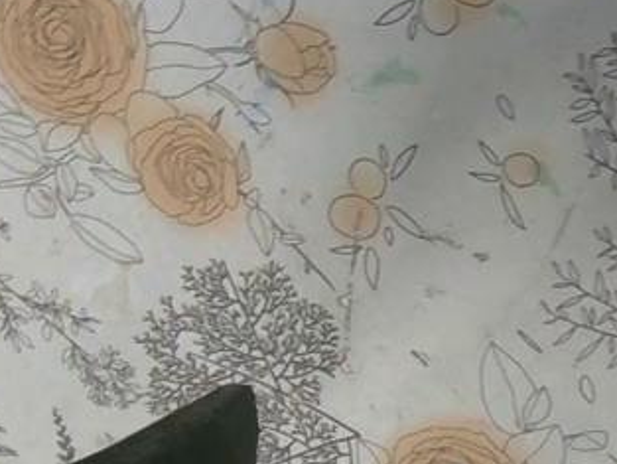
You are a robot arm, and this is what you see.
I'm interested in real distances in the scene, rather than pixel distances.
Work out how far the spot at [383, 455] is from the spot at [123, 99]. I get 110 mm.
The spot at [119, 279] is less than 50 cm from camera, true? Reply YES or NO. YES
